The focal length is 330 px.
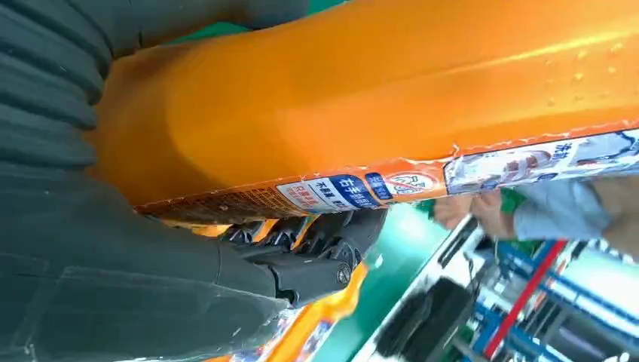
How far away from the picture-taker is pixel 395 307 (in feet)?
2.764

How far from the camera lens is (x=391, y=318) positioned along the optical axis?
837 mm

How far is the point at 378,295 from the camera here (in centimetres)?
73.0

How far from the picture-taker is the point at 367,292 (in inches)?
26.82

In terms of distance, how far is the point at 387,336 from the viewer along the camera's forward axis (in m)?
0.809

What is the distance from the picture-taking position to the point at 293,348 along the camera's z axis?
1.402 ft

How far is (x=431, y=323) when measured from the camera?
0.890 m
